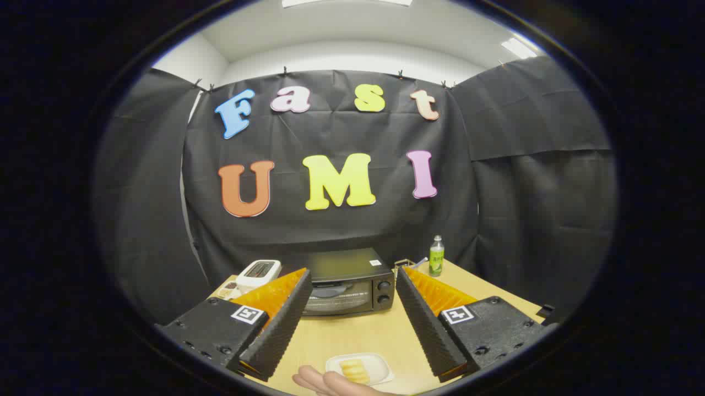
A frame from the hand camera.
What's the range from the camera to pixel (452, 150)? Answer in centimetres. 99.4 cm.
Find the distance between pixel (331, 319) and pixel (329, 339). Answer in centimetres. 10.2 cm.
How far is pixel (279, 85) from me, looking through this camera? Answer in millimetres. 873 mm.
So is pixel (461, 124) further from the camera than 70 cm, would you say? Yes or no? Yes.
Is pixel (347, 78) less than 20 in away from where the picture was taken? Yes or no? No.
